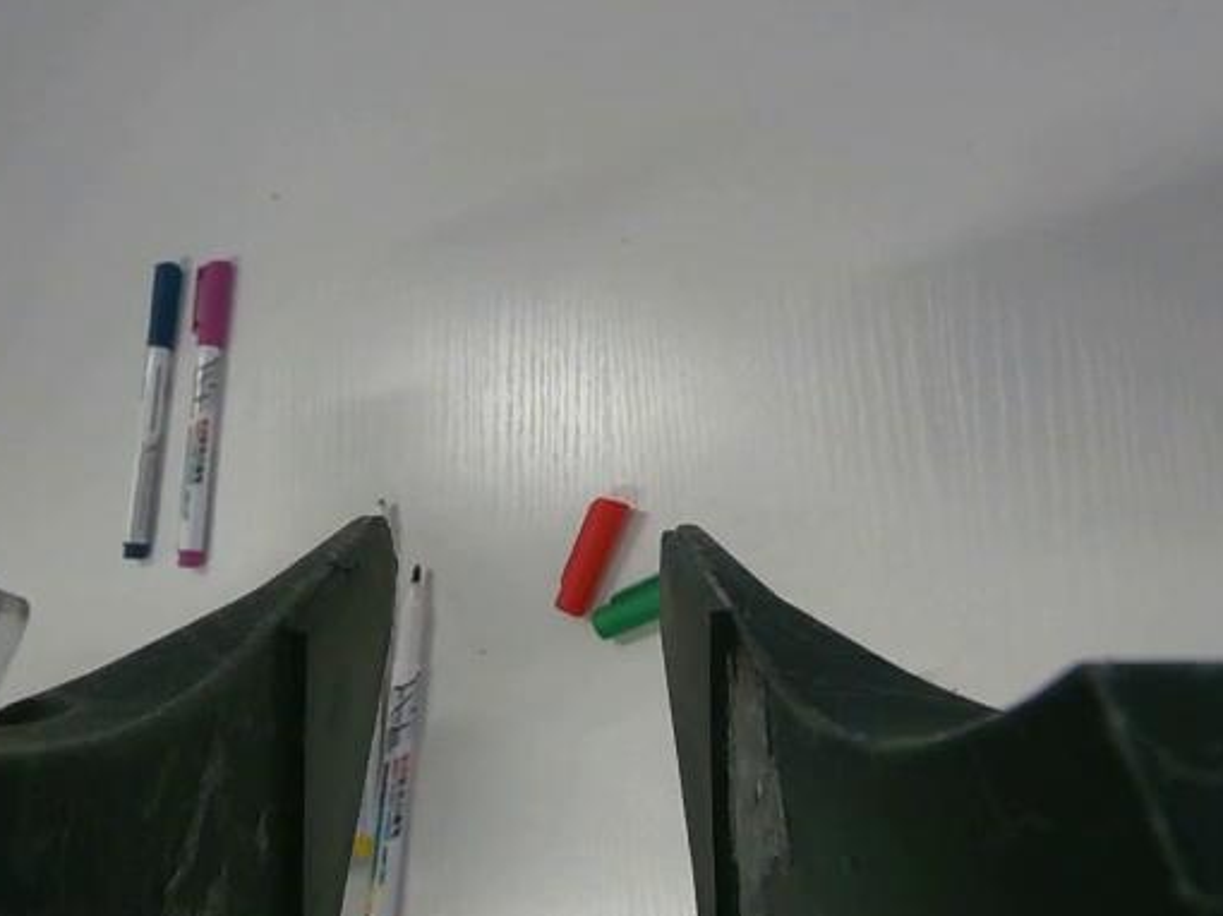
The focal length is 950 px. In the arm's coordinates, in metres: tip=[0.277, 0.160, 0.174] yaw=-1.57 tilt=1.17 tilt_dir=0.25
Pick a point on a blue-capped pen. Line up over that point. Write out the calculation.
Blue-capped pen: pixel (169, 276)
Going straight down, the gripper lands at: (820, 586)
Offset right in the picture ≈ -0.298 m
Offset up in the picture ≈ 0.150 m
Picture right, in the arm's axes = (cos(yaw), sin(yaw)) = (cos(-1.57), sin(-1.57)) = (0.001, -1.000)
Picture up, in the arm's axes = (-sin(yaw), cos(yaw)) = (1.000, 0.001)
Move = offset right · picture right + offset up · picture up = -0.298 · (0.001, -1.000) + 0.150 · (1.000, 0.001) = (0.150, 0.298) m
New position = tip + move = (0.277, 0.160) + (0.150, 0.298) = (0.427, 0.458) m
Length of the move = √(0.150² + 0.298²) = 0.334 m
Lined up already (within 0.02 m)? 0.334 ≥ 0.02, so no
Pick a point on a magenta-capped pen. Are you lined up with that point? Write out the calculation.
Magenta-capped pen: pixel (217, 276)
Going straight down, the gripper lands at: (820, 586)
Offset right in the picture ≈ -0.265 m
Offset up in the picture ≈ 0.145 m
Picture right, in the arm's axes = (cos(yaw), sin(yaw)) = (cos(-1.57), sin(-1.57)) = (0.001, -1.000)
Picture up, in the arm's axes = (-sin(yaw), cos(yaw)) = (1.000, 0.001)
Move = offset right · picture right + offset up · picture up = -0.265 · (0.001, -1.000) + 0.145 · (1.000, 0.001) = (0.145, 0.265) m
New position = tip + move = (0.277, 0.160) + (0.145, 0.265) = (0.422, 0.425) m
Length of the move = √(0.145² + 0.265²) = 0.302 m
Lined up (within 0.02 m)? 0.302 ≥ 0.02, so no
